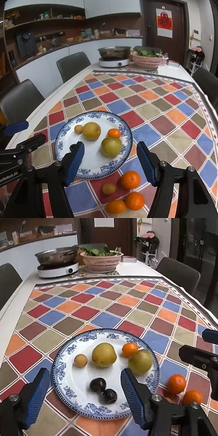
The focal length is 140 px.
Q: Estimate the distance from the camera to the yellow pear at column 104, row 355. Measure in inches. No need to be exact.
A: 10 inches
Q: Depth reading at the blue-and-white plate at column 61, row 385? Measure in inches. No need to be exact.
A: 9 inches
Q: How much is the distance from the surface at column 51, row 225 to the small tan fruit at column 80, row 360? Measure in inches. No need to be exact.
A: 84 inches
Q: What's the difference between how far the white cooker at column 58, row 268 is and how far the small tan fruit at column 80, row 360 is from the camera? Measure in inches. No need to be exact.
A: 15 inches
